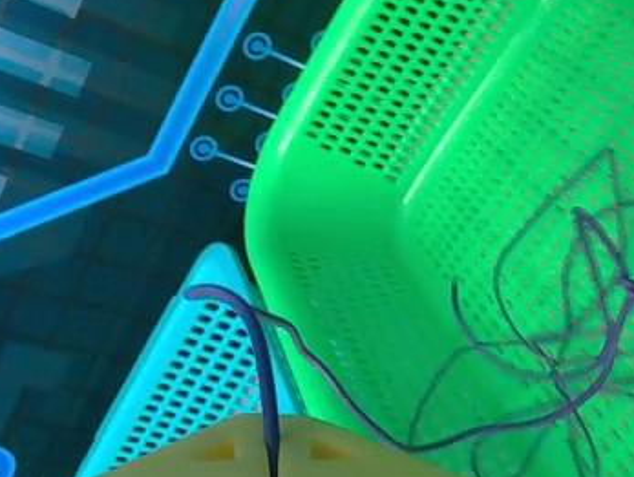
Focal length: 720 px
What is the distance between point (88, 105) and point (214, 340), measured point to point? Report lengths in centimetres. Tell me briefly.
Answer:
The straight-line distance between point (88, 105) and point (214, 340) is 17.4 centimetres.
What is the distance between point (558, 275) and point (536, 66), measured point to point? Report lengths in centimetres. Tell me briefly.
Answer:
The straight-line distance between point (558, 275) and point (536, 66) is 12.0 centimetres.
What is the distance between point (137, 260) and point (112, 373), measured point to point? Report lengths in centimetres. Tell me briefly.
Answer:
The straight-line distance between point (137, 260) and point (112, 373) is 10.1 centimetres.
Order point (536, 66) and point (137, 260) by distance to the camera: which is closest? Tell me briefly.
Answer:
In the depth comparison of point (536, 66) and point (137, 260), the closer one is point (536, 66).
